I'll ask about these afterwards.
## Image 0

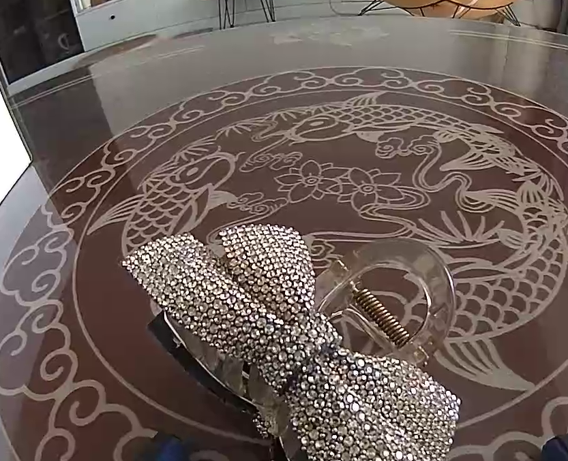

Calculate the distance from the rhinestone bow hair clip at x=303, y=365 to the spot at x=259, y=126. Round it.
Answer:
They're about 23 cm apart.
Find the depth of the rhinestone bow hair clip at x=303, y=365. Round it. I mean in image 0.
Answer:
The rhinestone bow hair clip at x=303, y=365 sits about 8 cm away.
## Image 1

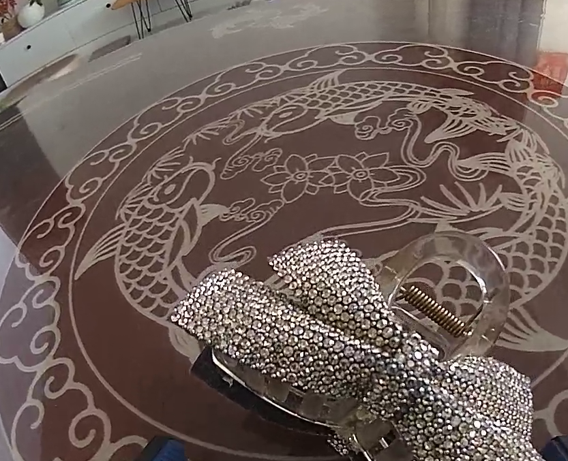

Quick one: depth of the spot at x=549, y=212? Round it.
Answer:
17 cm or so.
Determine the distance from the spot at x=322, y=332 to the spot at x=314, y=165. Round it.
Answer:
I'd say 15 cm.
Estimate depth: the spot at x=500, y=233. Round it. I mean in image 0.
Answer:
18 cm from the camera.
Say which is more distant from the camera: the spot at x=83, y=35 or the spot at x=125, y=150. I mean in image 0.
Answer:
I think the spot at x=83, y=35.
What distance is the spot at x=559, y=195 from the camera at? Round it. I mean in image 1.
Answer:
I'd say 18 cm.
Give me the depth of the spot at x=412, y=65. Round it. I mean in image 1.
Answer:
Close to 30 cm.
